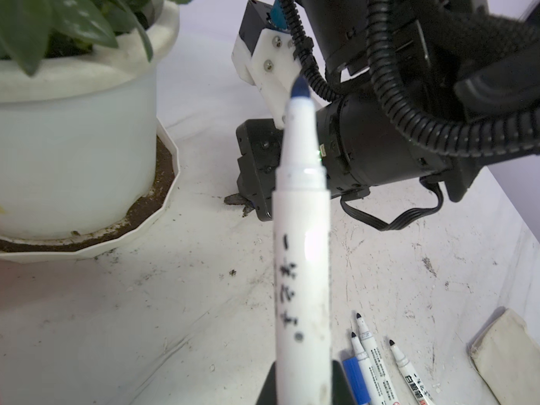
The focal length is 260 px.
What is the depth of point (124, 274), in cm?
20.1
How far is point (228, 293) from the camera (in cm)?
22.6
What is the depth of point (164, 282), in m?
0.21
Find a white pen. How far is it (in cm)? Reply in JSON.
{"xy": [300, 194], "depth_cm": 5.8}
